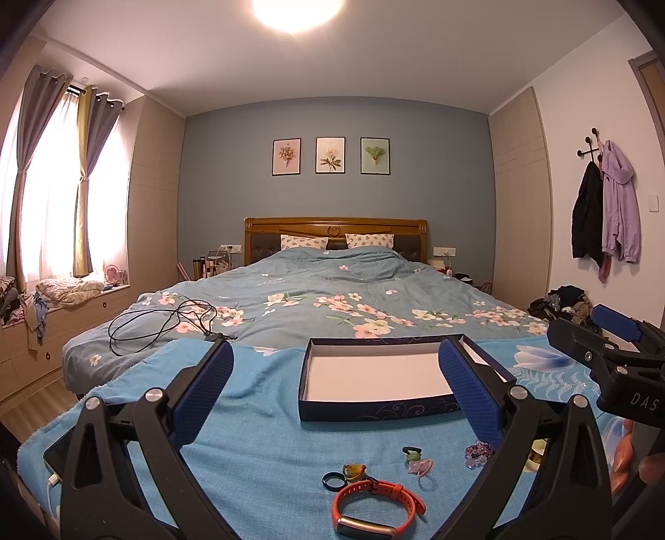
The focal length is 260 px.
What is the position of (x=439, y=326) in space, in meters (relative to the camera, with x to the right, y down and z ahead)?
(0.349, 0.197, 0.800)

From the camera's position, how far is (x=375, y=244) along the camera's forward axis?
223.6cm

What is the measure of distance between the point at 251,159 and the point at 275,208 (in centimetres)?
62.3

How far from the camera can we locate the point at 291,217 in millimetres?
2464

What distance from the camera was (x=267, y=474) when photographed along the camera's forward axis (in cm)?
17.4

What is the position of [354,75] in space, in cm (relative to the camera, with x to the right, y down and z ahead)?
(18.1, -180.4, 190.7)

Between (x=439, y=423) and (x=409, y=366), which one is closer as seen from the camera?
(x=439, y=423)

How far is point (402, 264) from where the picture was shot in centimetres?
198.3

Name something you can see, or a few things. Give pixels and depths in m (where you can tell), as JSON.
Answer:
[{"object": "orange band", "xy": [376, 509]}, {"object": "empty box", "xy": [376, 409], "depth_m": 0.261}]

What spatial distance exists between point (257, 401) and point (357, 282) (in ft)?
4.03

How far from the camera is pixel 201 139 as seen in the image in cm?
242.1

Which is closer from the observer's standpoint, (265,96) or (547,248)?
(547,248)

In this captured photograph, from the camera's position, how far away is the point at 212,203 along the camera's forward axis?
2509 mm

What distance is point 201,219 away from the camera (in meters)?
2.54

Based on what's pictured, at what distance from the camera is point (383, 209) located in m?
2.44

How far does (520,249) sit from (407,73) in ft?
6.43

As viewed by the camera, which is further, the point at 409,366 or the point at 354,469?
the point at 409,366

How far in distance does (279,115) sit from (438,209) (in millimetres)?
1958
